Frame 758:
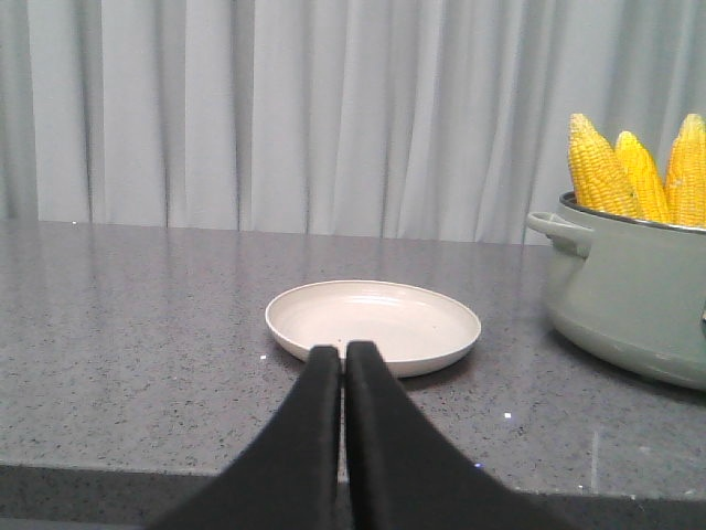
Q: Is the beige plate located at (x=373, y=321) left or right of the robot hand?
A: right
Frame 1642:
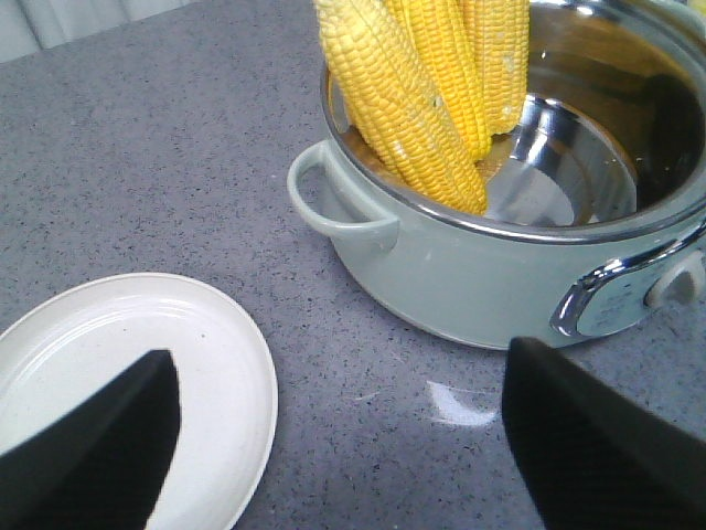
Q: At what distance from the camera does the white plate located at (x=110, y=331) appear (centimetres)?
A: 37.3 cm
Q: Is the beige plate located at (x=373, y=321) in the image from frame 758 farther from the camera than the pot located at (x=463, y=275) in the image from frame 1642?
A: yes
